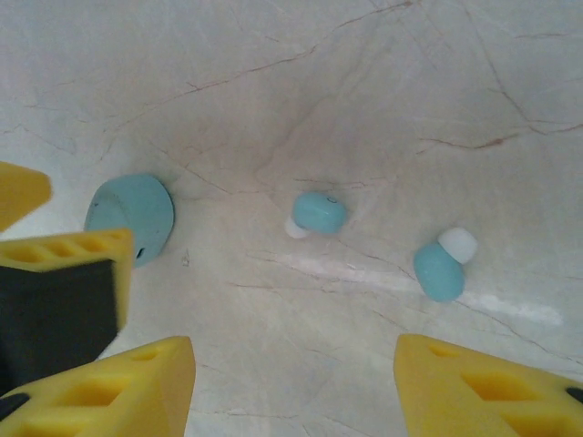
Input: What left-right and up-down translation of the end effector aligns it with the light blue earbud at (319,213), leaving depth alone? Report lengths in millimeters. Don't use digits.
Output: right by eleven millimetres and up by thirteen millimetres
